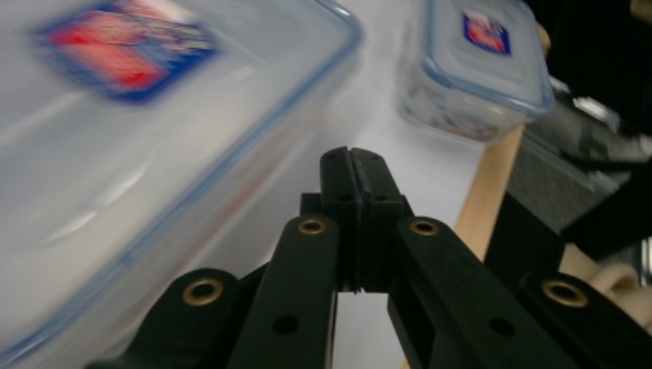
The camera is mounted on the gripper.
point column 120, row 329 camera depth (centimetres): 15
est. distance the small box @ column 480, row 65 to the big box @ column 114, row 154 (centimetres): 22
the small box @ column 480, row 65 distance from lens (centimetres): 21
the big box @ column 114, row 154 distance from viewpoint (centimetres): 18
